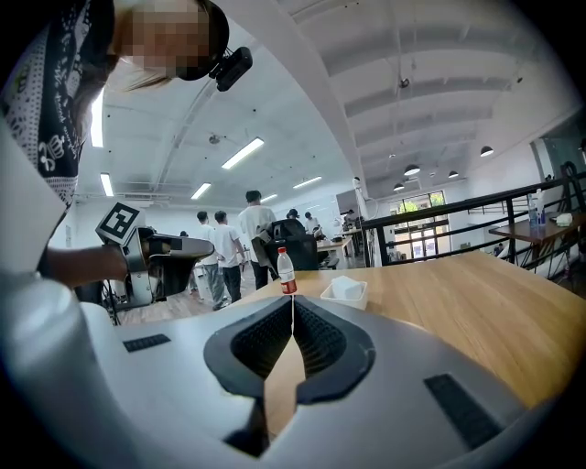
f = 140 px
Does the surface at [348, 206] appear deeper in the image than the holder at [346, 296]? Yes.
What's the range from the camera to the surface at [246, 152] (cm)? That's 256.6cm.
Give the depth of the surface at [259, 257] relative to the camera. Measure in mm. Around 1285mm.
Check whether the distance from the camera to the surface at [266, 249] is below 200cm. Yes.
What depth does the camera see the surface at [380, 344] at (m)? 0.046m, roughly.
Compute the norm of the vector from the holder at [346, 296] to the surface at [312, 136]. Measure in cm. Close to 433.2cm.
